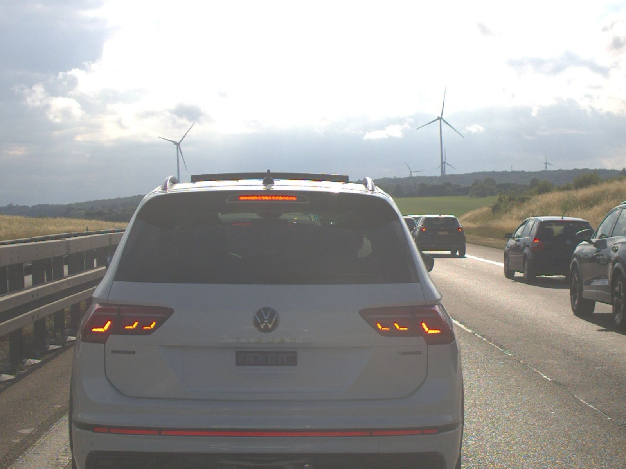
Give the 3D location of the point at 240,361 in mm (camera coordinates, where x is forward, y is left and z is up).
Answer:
(5599, 305, -528)

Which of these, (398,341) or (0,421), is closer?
(398,341)

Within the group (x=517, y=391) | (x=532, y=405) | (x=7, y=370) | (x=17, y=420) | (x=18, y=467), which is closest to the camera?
(x=18, y=467)

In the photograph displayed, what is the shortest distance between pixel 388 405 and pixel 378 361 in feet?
0.62

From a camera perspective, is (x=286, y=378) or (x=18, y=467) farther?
(x=18, y=467)

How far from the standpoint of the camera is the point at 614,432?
30.3ft

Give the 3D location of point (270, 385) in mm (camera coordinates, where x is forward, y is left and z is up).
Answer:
(5558, 176, -623)

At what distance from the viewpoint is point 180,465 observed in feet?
18.7

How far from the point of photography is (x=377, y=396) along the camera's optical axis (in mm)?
5590

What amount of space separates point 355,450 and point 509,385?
6.25 m

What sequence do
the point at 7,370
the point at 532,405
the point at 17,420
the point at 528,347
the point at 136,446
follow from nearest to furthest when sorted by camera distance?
the point at 136,446 < the point at 17,420 < the point at 532,405 < the point at 7,370 < the point at 528,347

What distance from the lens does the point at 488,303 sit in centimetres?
2183

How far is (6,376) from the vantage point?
12.5 m

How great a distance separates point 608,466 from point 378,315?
2.90m

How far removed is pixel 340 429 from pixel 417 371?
18.5 inches

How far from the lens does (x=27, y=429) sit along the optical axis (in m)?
9.16

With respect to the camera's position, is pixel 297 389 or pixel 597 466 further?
pixel 597 466

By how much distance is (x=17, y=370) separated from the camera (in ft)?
43.3

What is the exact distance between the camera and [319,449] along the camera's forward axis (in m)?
5.49

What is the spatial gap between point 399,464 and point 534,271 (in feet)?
79.7

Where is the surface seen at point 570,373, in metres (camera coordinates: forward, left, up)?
(12.49, -2.39, -1.28)

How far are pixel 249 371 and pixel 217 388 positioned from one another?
0.50ft

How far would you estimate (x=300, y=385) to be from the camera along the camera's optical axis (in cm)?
557
